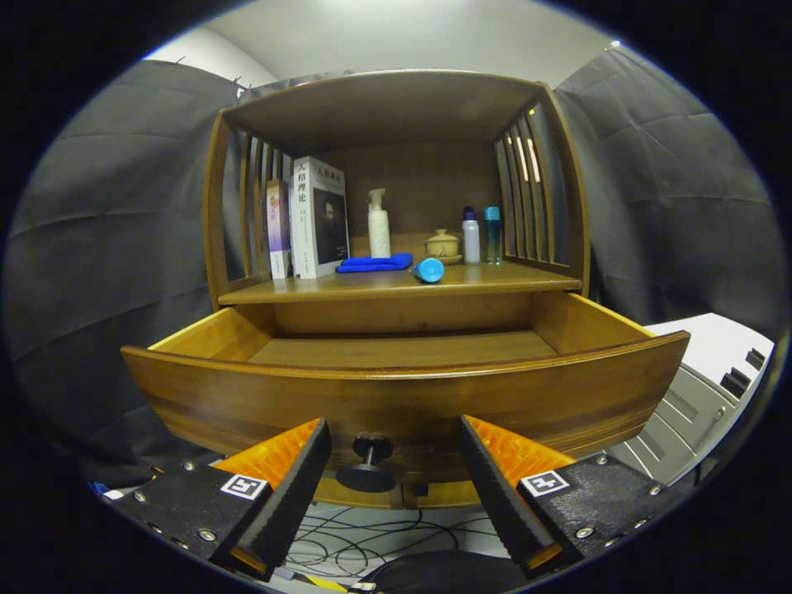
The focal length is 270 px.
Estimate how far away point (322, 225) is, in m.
0.494
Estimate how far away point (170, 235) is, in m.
0.696
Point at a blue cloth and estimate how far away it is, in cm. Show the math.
Location: (355, 265)
Endpoints: (339, 266), (412, 260)
Size in pixels = sqrt((412 - 339)^2 + (266 - 260)^2) = 73 px
Real size ≈ 14.8 cm
Distance = focal length * real size / size in pixels = 270 * 14.8 / 73 = 54.7 cm
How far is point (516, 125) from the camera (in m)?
0.377
